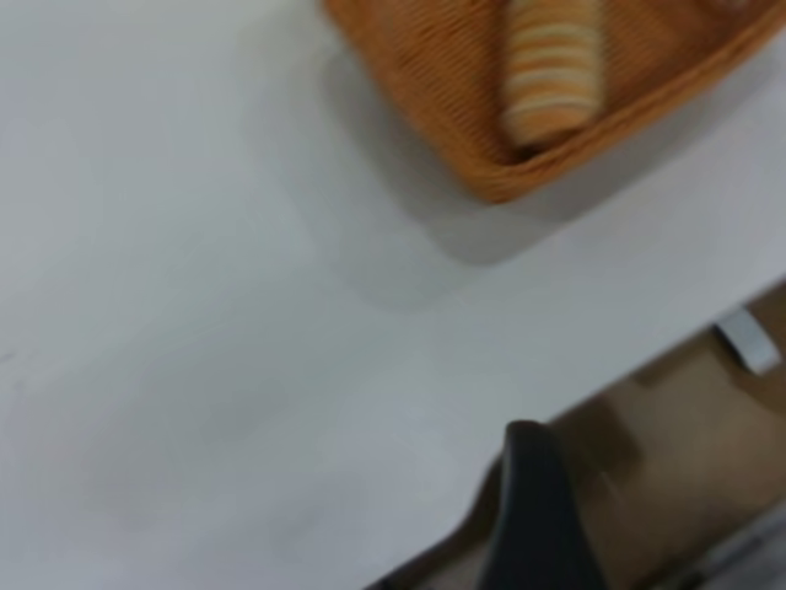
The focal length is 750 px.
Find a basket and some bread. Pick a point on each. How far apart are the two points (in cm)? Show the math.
Basket: at (442, 97), depth ≈ 52.1 cm
Bread: at (554, 68), depth ≈ 46.9 cm
Offset in the image plane ≈ 6.6 cm
Depth offset = 52.1 − 46.9 = 5.2 cm
Total distance = √(offset in the image plane² + depth offset²) = √(6.6² + 5.2²) = 8.4 cm
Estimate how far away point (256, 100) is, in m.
0.537
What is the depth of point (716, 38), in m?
0.534
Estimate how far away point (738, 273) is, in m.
0.487
